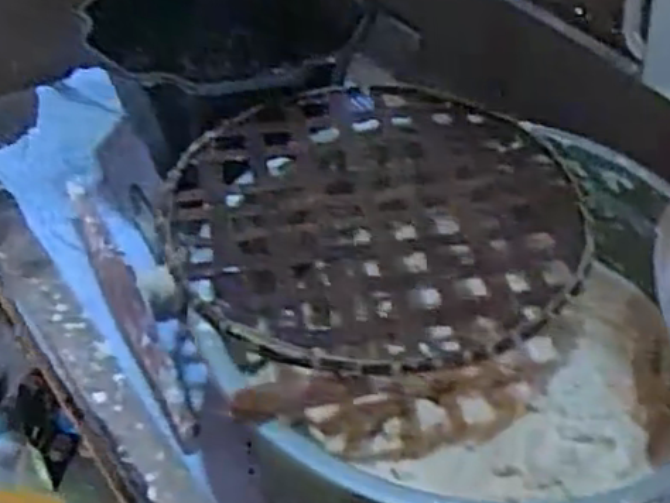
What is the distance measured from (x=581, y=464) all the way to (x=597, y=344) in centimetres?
12.4

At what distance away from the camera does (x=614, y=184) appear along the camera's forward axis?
0.807 meters

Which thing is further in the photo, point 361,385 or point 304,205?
point 304,205

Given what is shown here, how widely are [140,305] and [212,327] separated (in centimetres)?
21.5

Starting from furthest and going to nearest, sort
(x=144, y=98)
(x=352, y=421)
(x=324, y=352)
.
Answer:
(x=144, y=98)
(x=352, y=421)
(x=324, y=352)

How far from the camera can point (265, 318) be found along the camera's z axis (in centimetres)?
63.7

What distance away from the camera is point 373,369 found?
1.983 feet

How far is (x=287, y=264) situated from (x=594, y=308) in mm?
272

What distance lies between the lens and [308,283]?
67.8 centimetres

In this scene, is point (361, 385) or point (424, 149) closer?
point (361, 385)

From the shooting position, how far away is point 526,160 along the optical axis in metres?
0.798

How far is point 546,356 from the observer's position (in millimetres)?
732

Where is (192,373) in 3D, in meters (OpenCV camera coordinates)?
(-0.127, 0.109, 0.833)

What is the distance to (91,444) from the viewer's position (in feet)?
2.618

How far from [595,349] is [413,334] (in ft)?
0.660

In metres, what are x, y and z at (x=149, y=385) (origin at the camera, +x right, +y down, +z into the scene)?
(-0.163, 0.117, 0.817)

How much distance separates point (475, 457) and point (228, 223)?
0.258 metres

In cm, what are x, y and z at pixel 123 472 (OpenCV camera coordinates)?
(-17.2, 18.1, 76.5)

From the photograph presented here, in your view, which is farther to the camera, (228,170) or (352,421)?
(228,170)

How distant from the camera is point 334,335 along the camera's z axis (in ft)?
2.051

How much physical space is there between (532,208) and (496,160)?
74 mm

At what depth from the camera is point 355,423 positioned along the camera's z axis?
689mm

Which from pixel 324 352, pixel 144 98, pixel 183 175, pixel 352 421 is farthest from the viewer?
pixel 144 98
